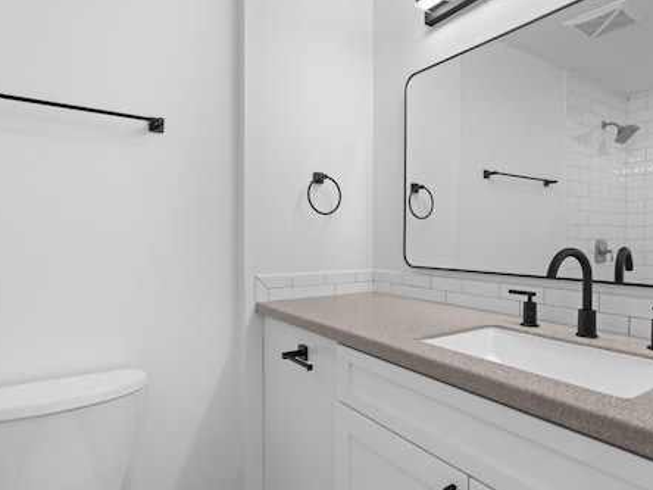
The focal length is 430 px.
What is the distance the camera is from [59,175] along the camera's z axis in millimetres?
1414

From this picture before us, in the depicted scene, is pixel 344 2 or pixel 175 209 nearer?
pixel 175 209

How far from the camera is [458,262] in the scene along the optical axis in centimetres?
166

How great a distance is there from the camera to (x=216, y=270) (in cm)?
169

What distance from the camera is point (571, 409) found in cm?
65

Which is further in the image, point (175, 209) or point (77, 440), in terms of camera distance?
point (175, 209)

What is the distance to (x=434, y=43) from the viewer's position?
1.73 metres

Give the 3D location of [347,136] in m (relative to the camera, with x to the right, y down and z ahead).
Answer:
(0.10, -0.50, 1.97)

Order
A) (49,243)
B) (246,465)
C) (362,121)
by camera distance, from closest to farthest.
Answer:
(49,243), (246,465), (362,121)

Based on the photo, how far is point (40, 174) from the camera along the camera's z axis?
1.39 meters

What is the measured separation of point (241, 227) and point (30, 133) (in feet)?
2.36

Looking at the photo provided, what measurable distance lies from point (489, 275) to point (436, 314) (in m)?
0.26

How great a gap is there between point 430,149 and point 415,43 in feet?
1.55

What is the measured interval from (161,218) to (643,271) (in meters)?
1.53

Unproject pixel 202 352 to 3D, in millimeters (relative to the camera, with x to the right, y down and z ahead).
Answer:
(-462, 403, 1660)

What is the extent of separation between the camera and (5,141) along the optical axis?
4.40 ft

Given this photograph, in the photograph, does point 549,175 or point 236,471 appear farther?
point 236,471

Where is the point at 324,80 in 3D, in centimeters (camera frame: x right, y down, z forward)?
(0, -73, 189)

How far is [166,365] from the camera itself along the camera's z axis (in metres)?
1.59

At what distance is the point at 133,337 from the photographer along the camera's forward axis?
1.53 meters

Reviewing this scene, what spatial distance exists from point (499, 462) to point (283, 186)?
129 centimetres

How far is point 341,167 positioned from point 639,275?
1.23 metres

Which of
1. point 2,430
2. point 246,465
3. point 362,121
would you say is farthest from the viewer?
point 362,121
